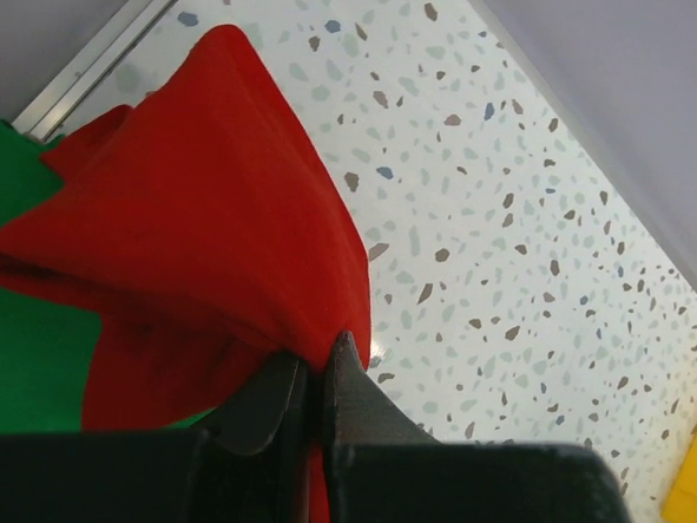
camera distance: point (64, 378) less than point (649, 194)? Yes.
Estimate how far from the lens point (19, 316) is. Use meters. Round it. Roughly 0.26 m.
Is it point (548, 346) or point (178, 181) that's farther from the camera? Point (548, 346).
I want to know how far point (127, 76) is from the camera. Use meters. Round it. Roughly 0.36 m.
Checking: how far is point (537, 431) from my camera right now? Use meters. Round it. Roughly 0.57 m.
